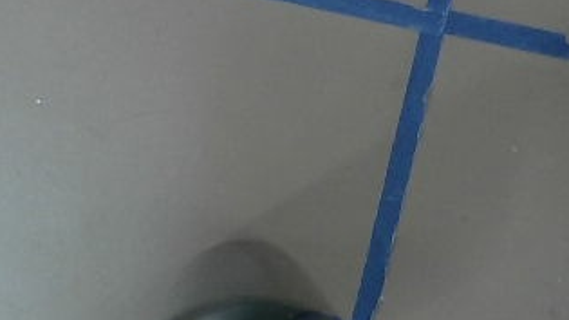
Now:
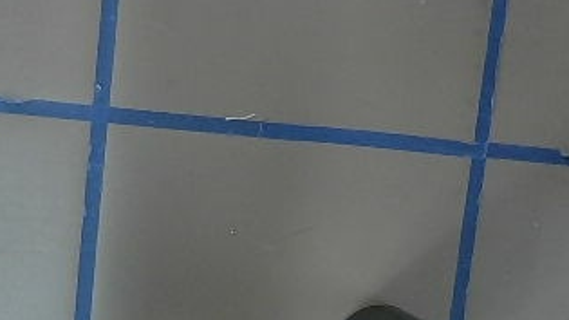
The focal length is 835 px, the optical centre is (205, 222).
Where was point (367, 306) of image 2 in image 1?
[232, 240]
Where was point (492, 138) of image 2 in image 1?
[455, 4]
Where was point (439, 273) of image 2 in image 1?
[353, 207]
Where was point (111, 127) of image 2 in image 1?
out of view
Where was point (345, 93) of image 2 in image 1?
out of view
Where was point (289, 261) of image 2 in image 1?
[122, 157]
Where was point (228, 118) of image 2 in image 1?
out of view
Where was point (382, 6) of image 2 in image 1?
out of view
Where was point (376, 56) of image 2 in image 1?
out of view
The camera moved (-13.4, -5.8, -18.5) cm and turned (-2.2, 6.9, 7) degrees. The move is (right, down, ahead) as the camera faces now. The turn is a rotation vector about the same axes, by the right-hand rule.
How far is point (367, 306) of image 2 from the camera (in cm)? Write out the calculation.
Same point in image 1: (232, 240)
Lens distortion: small
With the camera's turn undone = (232, 240) rotated by (2.2, -6.9, -7) degrees = (132, 211)
Parallax in x = 132 - 367 = -235 px
Pixels from centre = 132 - 205 = -73 px
Depth = (focal length · move right - pixels from centre · move ahead) / parallax = (835 · (-13.4) - (-73) · (-18.5)) / (-235) = (-11189 - 1350.5) / (-235) = -12539.5 / (-235) = 53.4 cm
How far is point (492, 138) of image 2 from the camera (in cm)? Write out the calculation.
Same point in image 1: (455, 4)
Lens distortion: small
With the camera's turn undone = (455, 4) rotated by (2.2, -6.9, -7) degrees = (322, -47)
Parallax in y = -47 - 138 = -185 px
Pixels from centre = -47 - 222 = -269 px
Depth = (focal length · move down - pixels from centre · move ahead) / parallax = (835 · (-5.8) - (-269) · (-18.5)) / (-185) = (-4843 - 4976.5) / (-185) = -9819.5 / (-185) = 53.1 cm
